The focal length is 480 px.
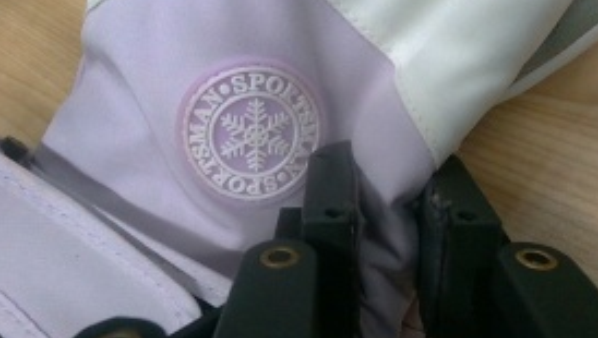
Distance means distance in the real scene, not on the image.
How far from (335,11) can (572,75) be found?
0.302ft

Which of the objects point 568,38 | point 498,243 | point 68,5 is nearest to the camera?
point 498,243

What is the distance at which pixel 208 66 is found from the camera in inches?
3.29

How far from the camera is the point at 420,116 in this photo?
0.084 meters

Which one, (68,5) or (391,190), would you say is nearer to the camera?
(391,190)

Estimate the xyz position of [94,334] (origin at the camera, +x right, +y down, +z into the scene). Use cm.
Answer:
(-2.5, 2.1, 6.1)

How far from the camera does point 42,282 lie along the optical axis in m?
0.087

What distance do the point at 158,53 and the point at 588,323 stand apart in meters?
0.078

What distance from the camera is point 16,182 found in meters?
0.090

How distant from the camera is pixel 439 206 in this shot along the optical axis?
0.264 ft

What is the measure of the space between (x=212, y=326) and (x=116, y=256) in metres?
0.029

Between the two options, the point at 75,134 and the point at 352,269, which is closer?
the point at 352,269

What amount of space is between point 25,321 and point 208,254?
0.033 m

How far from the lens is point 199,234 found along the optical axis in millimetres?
93

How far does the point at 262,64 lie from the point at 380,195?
3.2 centimetres

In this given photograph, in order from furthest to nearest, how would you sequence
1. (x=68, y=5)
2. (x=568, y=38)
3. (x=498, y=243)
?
(x=68, y=5), (x=568, y=38), (x=498, y=243)

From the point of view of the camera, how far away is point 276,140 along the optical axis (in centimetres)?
8.7

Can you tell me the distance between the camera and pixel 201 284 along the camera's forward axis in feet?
0.290

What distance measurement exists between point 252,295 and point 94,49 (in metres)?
0.058

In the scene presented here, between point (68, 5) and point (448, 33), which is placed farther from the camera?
point (68, 5)

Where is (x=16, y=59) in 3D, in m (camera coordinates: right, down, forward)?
(-0.130, -0.050, 0.227)

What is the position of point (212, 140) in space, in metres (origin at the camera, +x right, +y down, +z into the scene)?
(-0.015, -0.005, 0.086)

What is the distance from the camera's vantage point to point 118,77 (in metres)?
0.091
